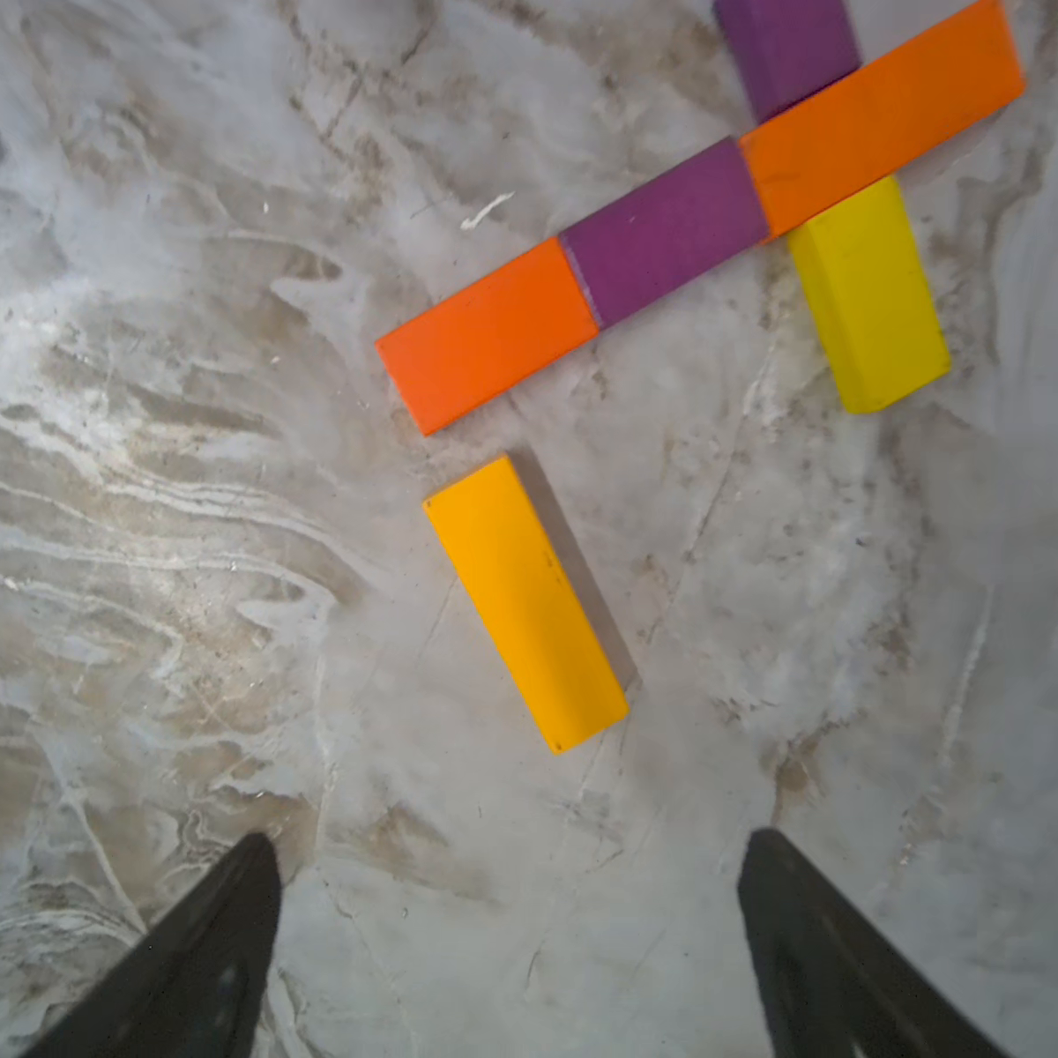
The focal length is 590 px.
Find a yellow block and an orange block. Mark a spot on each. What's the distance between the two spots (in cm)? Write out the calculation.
Yellow block: pixel (481, 512), depth ≈ 18.1 cm
Orange block: pixel (916, 97), depth ≈ 17.7 cm
Offset across the image ≈ 17.4 cm
Depth offset = 18.1 − 17.7 = 0.4 cm
Total distance = √(offset across the image² + depth offset²) = √(17.4² + 0.4²) = 17.4 cm
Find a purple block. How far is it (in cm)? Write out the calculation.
Pixel: (687, 222)
Edge pixels: (580, 282), (752, 185)
Span in the image = √((752 − 580)² + (282 − 185)²) = 197 px
Physical span ≈ 5.8 cm
Depth = focal length × physical span ÷ span in the image = 590 × 5.8 ÷ 197 = 17.4 cm
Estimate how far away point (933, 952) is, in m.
0.25
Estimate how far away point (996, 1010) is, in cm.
25.6
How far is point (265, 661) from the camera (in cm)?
19.4
